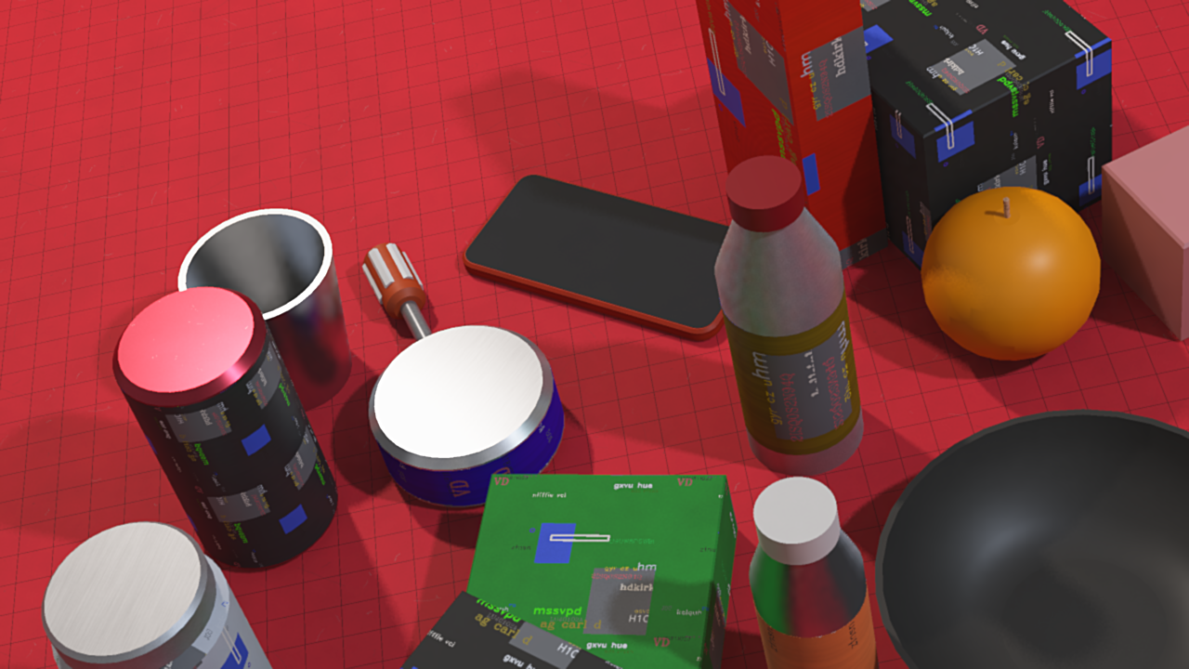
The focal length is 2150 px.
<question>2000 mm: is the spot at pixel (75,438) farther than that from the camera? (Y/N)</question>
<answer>N</answer>
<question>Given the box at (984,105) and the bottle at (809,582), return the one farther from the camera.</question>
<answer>the box</answer>
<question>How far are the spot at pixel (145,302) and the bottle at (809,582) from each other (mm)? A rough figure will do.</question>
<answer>449 mm</answer>
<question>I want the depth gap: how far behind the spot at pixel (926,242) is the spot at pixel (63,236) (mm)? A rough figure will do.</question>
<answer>153 mm</answer>
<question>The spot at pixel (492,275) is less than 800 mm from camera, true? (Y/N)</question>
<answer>N</answer>
